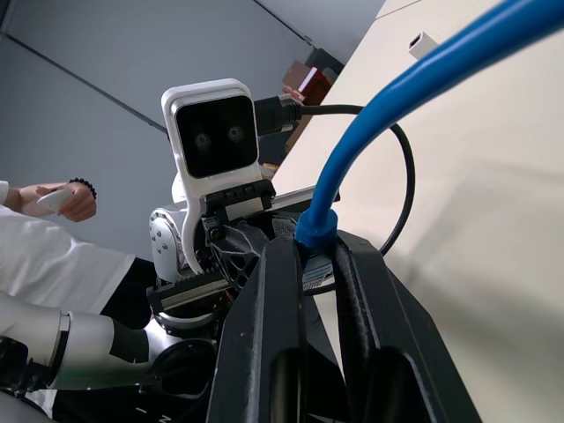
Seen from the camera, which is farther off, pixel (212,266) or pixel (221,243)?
pixel (212,266)
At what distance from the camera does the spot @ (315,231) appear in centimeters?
8.8 centimetres
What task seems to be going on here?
Handling a network cable
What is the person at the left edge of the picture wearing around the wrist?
The person is wearing a dark beaded bracelet.
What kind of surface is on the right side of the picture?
It is a plain, pale cream tabletop.
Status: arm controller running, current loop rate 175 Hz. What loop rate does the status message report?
The status message reports a loop rate of 175 Hz.
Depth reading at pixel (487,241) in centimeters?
21.7 centimetres
